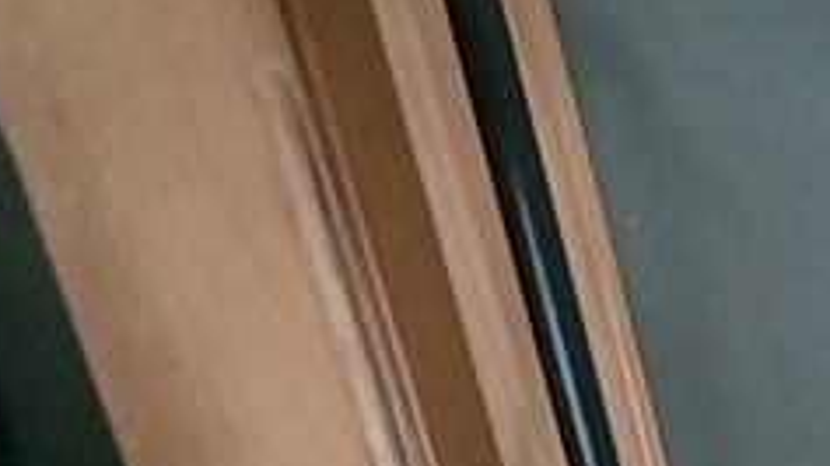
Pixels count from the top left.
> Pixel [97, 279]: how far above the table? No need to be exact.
0.22 m
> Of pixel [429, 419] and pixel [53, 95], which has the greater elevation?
pixel [53, 95]
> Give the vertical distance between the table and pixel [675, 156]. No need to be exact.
0.00 m
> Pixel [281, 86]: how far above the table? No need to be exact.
0.15 m
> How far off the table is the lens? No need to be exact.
0.37 m
